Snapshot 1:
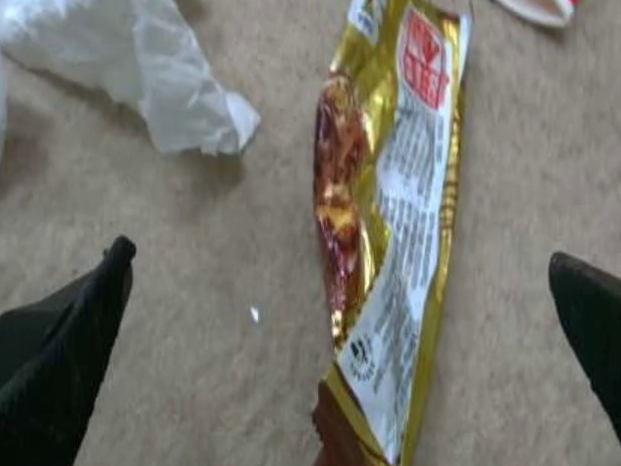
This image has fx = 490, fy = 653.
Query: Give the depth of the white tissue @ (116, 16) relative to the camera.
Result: Somewhere near 18.3 centimeters.
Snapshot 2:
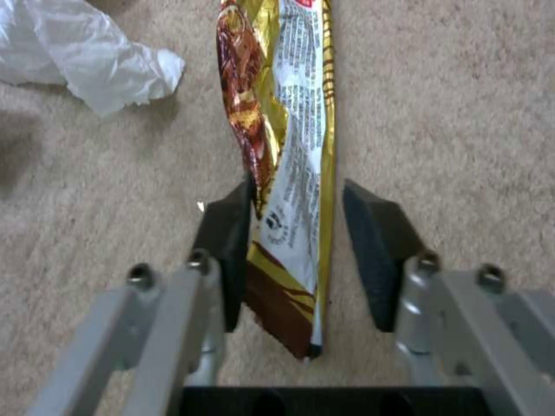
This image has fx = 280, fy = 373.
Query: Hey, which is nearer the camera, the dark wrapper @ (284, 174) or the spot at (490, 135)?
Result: Closer: the dark wrapper @ (284, 174)
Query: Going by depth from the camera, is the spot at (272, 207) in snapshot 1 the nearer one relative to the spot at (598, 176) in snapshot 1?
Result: yes
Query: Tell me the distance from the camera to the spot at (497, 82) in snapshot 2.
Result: About 17.1 centimeters.
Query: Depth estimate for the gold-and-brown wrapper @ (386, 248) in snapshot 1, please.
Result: Somewhere near 19.3 centimeters.
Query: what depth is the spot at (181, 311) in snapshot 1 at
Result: The camera is 18.8 centimeters from the spot at (181, 311) in snapshot 1.
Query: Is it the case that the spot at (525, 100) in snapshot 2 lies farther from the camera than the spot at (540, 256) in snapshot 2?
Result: yes
